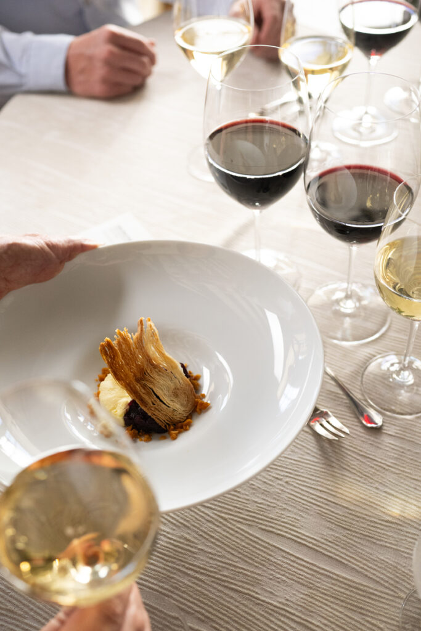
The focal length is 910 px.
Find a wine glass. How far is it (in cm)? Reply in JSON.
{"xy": [258, 134], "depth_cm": 86.4}
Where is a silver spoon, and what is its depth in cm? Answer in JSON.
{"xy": [359, 405], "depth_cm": 81.5}
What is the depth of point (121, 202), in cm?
107.2
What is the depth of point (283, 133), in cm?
85.7
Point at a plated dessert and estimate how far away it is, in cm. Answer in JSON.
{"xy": [148, 386], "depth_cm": 76.8}
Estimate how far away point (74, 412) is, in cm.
60.4
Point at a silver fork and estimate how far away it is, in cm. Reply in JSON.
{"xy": [326, 424], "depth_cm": 80.0}
